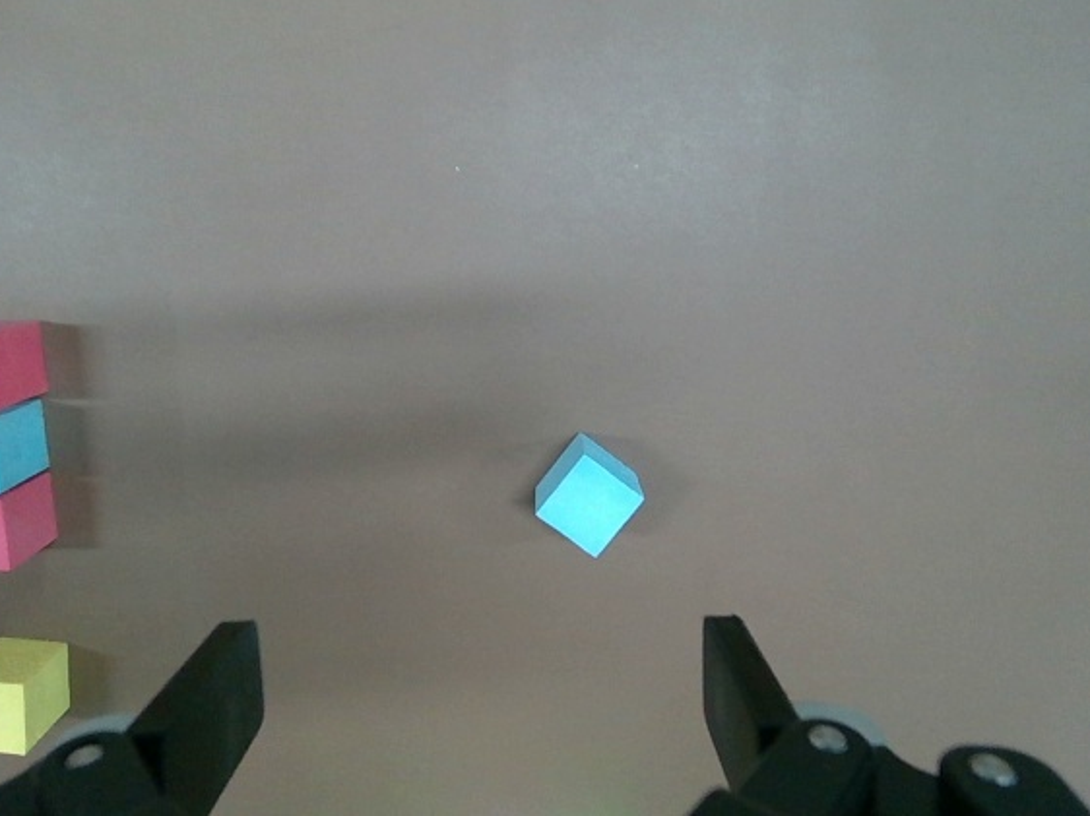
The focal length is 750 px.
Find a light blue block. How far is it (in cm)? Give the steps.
Location: (588, 495)
Edge pixels: (550, 467), (623, 522)
Size in pixels = √((623 - 550)² + (522 - 467)²) = 91 px
Actual size ≈ 7.0 cm
Distance from the camera = focal length · actual size / size in pixels = 750 · 7.0 / 91 = 57.7 cm
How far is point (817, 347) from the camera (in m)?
0.598
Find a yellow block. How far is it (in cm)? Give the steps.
Location: (10, 694)
Edge pixels: (8, 638), (8, 753)
Size in pixels = 753 - 638 = 115 px
Actual size ≈ 9.0 cm
Distance from the camera = focal length · actual size / size in pixels = 750 · 9.0 / 115 = 58.7 cm
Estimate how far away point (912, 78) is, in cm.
56.0
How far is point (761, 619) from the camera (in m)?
0.641
